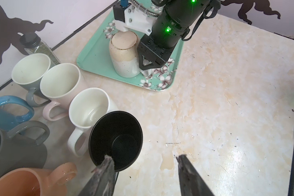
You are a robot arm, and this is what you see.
(1) Are my finger tips less than 10 cm off from the mug seen at <123, 57>? Yes or no?
Solution: no
(2) In image terms, is the white cup seen at <89, 107> left of the end effector? Yes or no?
Solution: yes
(3) Distance, please: fingertips to the black cup seen at <116, 138>. Answer in centimetres.
Solution: 22.8 cm
(4) What's the forward offset of the white cup seen at <89, 107> from the fingertips along the tool axis? Answer in centimetres.
Solution: 21.5 cm
